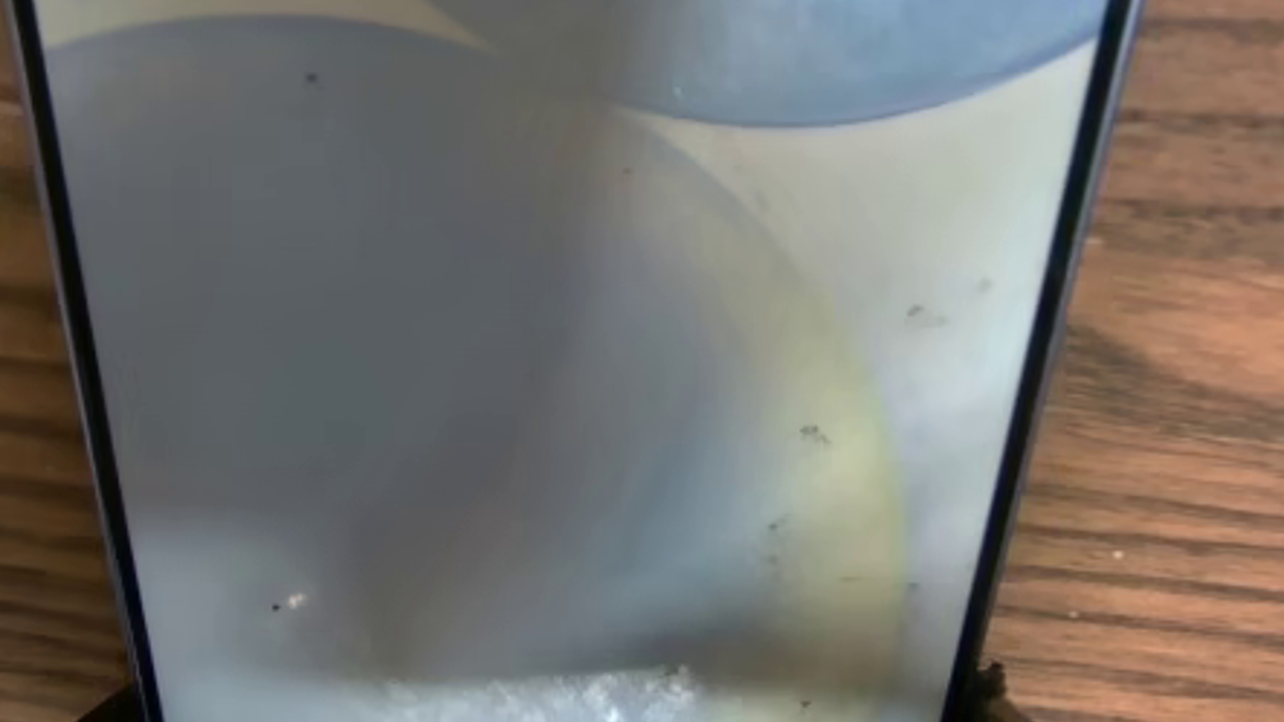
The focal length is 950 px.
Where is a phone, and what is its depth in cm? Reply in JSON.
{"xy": [572, 181], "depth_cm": 7.1}
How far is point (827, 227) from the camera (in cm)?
7.2
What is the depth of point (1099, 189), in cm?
7.8
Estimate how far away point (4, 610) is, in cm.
9.4
